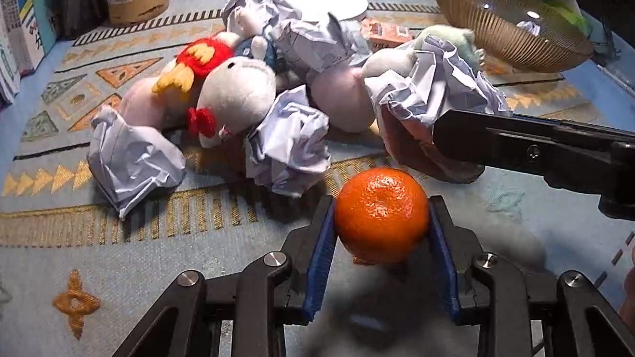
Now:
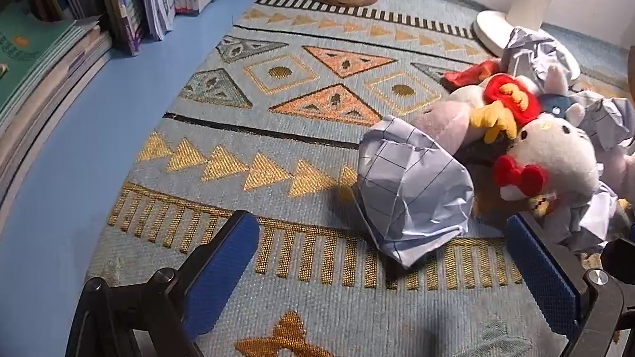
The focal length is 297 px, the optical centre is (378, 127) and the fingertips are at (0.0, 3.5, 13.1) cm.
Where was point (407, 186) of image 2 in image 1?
[104, 154]
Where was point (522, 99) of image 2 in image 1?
[205, 54]
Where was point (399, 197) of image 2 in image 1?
[103, 164]
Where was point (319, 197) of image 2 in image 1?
[89, 183]
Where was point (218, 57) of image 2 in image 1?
[42, 102]
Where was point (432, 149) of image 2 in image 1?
[115, 120]
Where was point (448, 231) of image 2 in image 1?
[145, 184]
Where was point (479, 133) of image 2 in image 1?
[168, 96]
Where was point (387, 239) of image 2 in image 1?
[116, 201]
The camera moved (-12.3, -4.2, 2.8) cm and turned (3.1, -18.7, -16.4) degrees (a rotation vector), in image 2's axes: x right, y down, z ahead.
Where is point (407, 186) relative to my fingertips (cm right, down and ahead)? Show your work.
In image 1: (104, 154)
Lens distortion: too large to triangulate
Estimated depth ≈ 12.7 cm
Right of the camera = (x − centre x) × depth / focal length = (407 − 378) × 12.7 / 297 = 1.2 cm
Down from the camera = (y − centre y) × depth / focal length = (186 − 127) × 12.7 / 297 = 2.5 cm
Offset = (right, down, depth) − fingertips = (1.2, 2.5, 12.7) − (0.0, 3.5, 13.1) = (1.2, -1.0, -0.4) cm
Between the fingers? yes
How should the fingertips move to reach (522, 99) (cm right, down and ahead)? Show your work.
In image 1: (205, 54)
Lens distortion: too large to triangulate
Estimated depth ≈ 16.1 cm
Right of the camera ≈ 8.6 cm
Down from the camera ≈ -1.6 cm
Offset = (right, down, depth) − fingertips = (8.6, -1.6, 16.1) − (0.0, 3.5, 13.1) = (8.6, -5.1, 3.0) cm
Between the fingers? no
